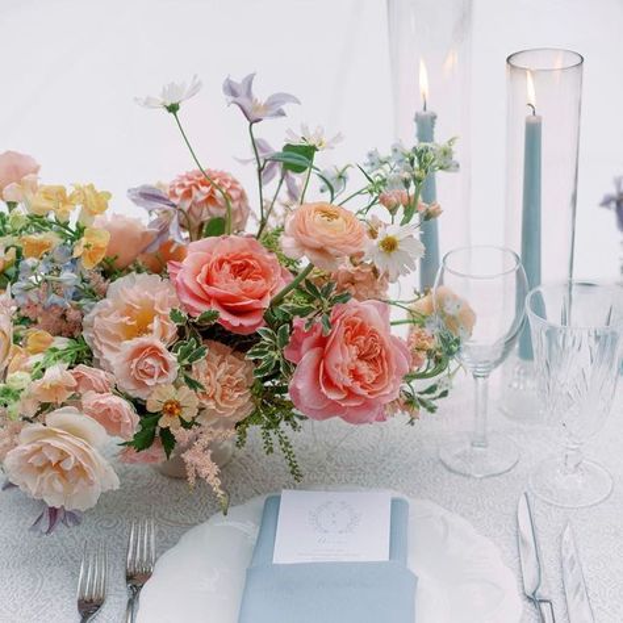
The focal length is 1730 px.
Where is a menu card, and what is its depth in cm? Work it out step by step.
Pixel: (333, 527)
Edges: (276, 532), (389, 523)
Apparent size = √((389 - 276)² + (532 - 523)²) = 113 px
True size ≈ 8.7 cm
Distance = focal length × true size / apparent size = 1730 × 8.7 / 113 = 133.2 cm
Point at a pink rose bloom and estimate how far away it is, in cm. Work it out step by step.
Pixel: (347, 364)
Edges: (301, 412), (388, 308)
Apparent size = √((388 - 301)² + (412 - 308)²) = 136 px
True size ≈ 10.2 cm
Distance = focal length × true size / apparent size = 1730 × 10.2 / 136 = 129.8 cm
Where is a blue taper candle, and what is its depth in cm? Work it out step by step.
Pixel: (532, 213)
Edges: (527, 358), (530, 76)
Apparent size = √((530 - 527)² + (358 - 76)²) = 282 px
True size ≈ 24.1 cm
Distance = focal length × true size / apparent size = 1730 × 24.1 / 282 = 147.8 cm
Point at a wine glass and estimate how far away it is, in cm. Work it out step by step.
Pixel: (484, 343)
Edges: (481, 246), (481, 477)
Apparent size = 477 - 246 = 231 px
True size ≈ 18.5 cm
Distance = focal length × true size / apparent size = 1730 × 18.5 / 231 = 138.5 cm
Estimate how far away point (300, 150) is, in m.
1.338
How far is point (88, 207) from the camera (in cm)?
132.6
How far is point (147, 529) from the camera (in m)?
1.361
